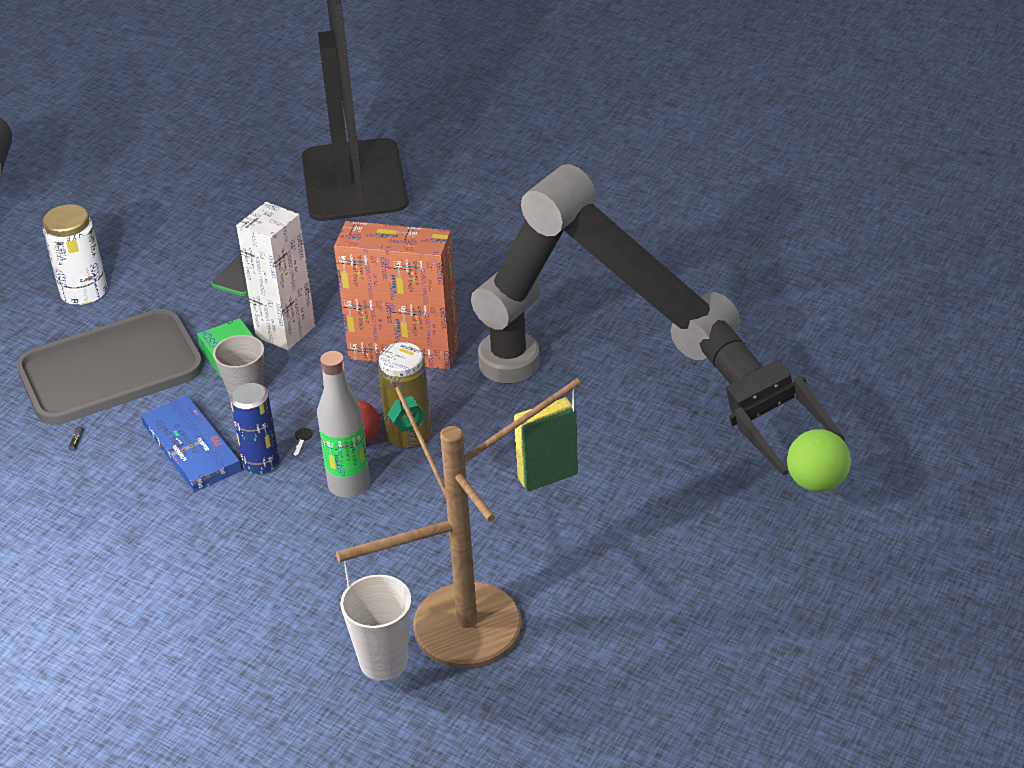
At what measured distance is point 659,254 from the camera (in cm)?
285.8

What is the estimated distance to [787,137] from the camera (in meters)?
3.10

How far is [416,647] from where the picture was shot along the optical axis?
2.25 meters

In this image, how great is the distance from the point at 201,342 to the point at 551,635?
78.8cm

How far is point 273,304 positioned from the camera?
8.730ft

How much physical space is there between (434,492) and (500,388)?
235 mm

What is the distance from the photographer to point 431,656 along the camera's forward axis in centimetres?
223.2

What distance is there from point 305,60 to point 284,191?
1.425 ft

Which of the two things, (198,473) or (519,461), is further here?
(198,473)

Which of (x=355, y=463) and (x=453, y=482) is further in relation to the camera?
(x=355, y=463)

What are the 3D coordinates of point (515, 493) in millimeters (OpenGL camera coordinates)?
(5, -153, -2457)

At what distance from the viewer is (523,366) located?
2.61 metres

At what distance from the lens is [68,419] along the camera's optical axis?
2.60 meters

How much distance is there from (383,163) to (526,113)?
0.30 meters

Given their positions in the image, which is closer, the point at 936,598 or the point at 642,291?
the point at 936,598

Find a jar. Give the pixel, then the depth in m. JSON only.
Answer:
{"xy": [74, 254], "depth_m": 2.744}

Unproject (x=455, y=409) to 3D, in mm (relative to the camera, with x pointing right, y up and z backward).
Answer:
(-83, -38, -2594)

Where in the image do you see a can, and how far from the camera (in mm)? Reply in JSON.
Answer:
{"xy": [254, 428], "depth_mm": 2443}

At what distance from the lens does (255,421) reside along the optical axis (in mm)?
2435
